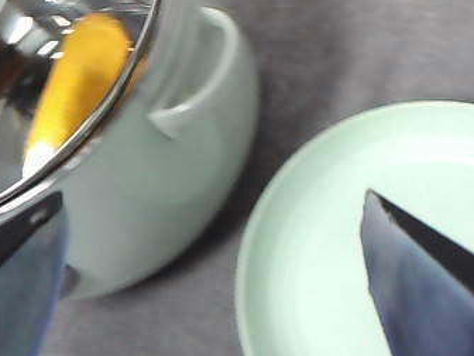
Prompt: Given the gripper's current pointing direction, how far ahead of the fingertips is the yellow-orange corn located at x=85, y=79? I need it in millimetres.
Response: about 287 millimetres

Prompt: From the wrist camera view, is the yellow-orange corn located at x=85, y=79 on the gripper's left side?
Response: yes

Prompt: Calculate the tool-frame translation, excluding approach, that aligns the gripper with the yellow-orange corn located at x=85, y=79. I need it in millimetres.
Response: left by 88 millimetres and down by 80 millimetres

